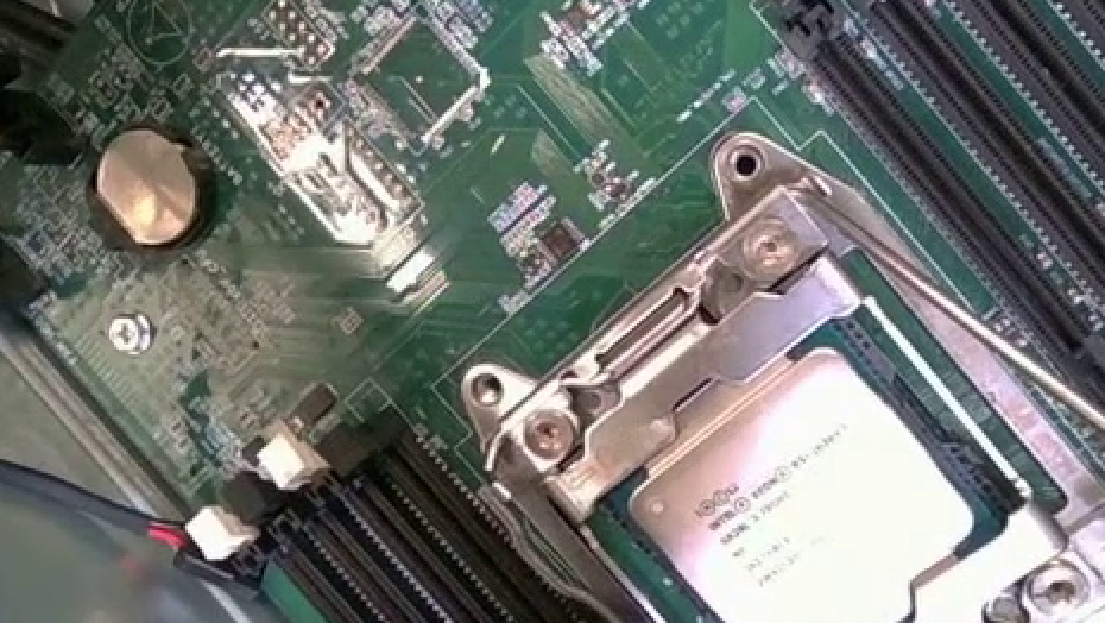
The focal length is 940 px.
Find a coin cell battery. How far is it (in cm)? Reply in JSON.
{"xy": [148, 186], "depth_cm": 16.4}
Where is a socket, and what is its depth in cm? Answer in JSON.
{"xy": [1053, 588], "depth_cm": 14.5}
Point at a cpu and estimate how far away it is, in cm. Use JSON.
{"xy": [809, 510], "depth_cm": 14.9}
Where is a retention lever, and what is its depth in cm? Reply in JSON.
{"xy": [1103, 417], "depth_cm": 12.0}
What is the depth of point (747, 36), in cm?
14.2
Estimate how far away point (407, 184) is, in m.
0.159
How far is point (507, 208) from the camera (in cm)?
15.7
